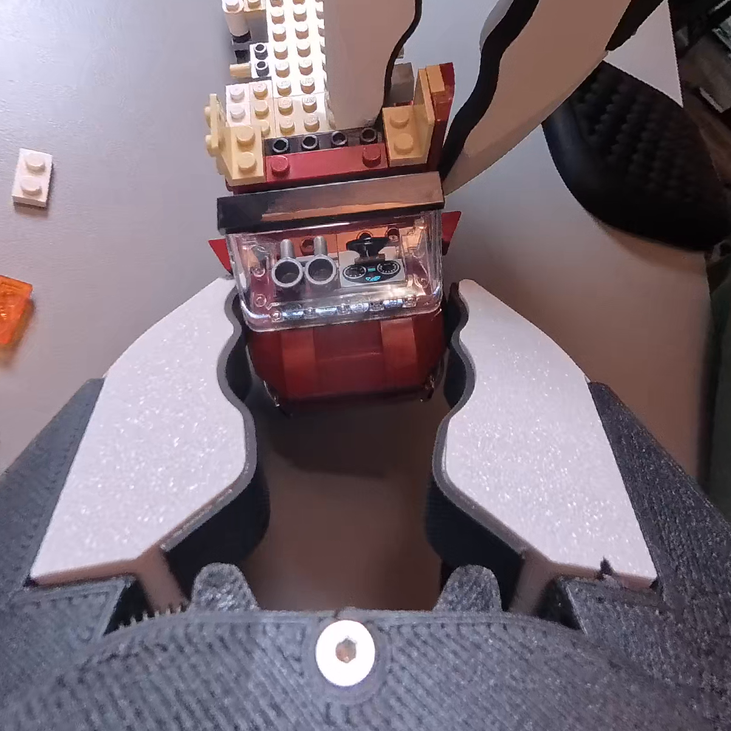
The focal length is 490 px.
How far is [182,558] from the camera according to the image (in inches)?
2.64

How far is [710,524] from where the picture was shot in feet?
0.233

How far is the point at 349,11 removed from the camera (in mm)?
110

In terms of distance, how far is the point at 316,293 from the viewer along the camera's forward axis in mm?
115

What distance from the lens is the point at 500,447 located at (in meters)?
0.081

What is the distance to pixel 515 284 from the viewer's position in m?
0.237

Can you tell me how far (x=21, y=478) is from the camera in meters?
0.072

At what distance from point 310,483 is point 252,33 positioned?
0.169 meters

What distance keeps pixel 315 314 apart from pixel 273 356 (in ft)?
0.050

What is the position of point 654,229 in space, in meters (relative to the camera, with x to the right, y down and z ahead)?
(0.184, -0.088, 0.312)

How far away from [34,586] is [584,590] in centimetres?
6.7

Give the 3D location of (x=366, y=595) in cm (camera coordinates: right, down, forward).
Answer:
(0.0, 6.9, 15.8)

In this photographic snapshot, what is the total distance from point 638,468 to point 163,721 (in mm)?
70

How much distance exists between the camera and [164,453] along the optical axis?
3.03 inches

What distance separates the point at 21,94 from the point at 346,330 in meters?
0.126

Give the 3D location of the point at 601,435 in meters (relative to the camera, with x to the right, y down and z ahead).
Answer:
(0.039, 0.011, 0.083)

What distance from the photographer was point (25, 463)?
7.4 centimetres
